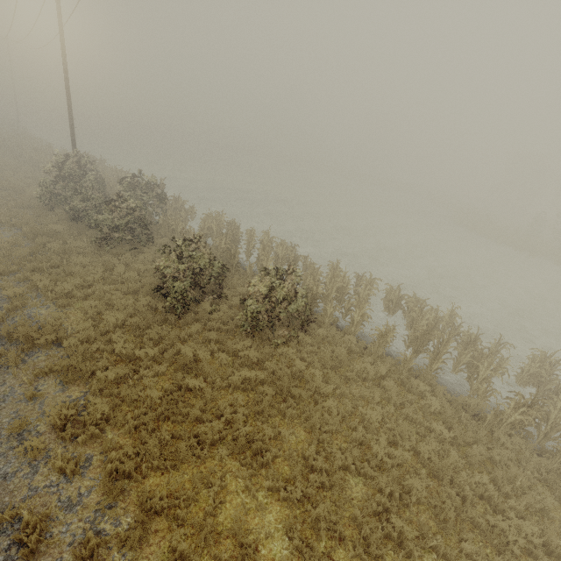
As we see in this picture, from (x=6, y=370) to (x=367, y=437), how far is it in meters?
10.1

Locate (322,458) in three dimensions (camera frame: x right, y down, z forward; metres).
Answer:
(1.02, 4.36, 6.89)

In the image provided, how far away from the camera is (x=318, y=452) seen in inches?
289

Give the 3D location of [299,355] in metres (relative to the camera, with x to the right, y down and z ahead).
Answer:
(0.68, 2.72, 10.18)

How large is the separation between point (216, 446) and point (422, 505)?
5114mm

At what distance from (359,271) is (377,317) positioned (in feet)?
18.5

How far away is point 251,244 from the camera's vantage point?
54.5 ft

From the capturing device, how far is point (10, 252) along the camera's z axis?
497 inches

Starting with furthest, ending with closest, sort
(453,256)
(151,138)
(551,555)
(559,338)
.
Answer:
(151,138)
(453,256)
(559,338)
(551,555)

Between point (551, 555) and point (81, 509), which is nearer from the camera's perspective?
point (81, 509)

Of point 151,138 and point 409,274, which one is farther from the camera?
point 151,138

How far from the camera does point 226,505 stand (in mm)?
6012

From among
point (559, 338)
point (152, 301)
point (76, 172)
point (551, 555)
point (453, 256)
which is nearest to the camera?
point (551, 555)

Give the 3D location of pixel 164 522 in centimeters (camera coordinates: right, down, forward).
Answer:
(-230, 481, 557)

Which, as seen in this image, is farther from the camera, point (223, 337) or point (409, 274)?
point (409, 274)

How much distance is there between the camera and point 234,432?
23.7 ft

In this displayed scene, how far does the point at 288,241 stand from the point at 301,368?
45.6ft

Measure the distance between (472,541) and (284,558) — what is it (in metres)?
4.14

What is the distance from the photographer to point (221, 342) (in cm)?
1005

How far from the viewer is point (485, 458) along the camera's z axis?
7.86 m

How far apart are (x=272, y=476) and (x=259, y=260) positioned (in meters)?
11.5

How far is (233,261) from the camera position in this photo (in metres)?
14.4
